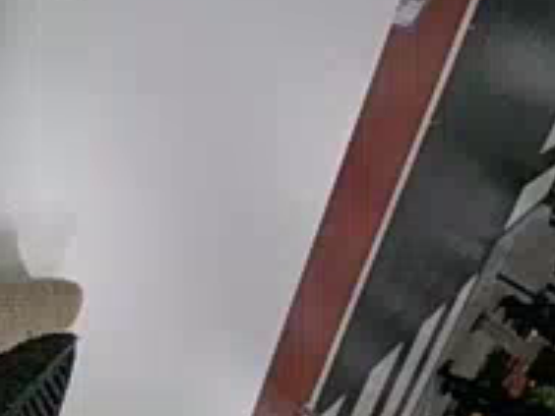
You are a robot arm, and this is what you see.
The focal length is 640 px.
<question>Point column 302, row 175 and point column 87, row 208: which one is nearer to the camera? Use a full sentence.</question>
<answer>Comparing point column 302, row 175 with point column 87, row 208, the nearer to the camera is point column 87, row 208.</answer>
<question>From where the camera is, is point column 205, row 231 the more distant one compared to point column 512, row 216?</question>
<answer>No</answer>
<question>Estimate depth: point column 529, row 208. Use a full sentence.</question>
<answer>Seen from the camera, point column 529, row 208 lies at a depth of 6648 millimetres.</answer>
<question>Compute the depth of point column 214, row 107 in camera coordinates. Tell me briefly.</question>
<answer>The depth of point column 214, row 107 is 379 millimetres.</answer>
<question>How far off is point column 214, row 107 from point column 87, row 208? Use a full sentence.</question>
<answer>Going straight from point column 87, row 208 to point column 214, row 107 covers 93 millimetres.</answer>
<question>For this image, determine the depth of point column 521, row 402. Use a full sentence.</question>
<answer>The z-distance from the camera to point column 521, row 402 is 6934 millimetres.</answer>
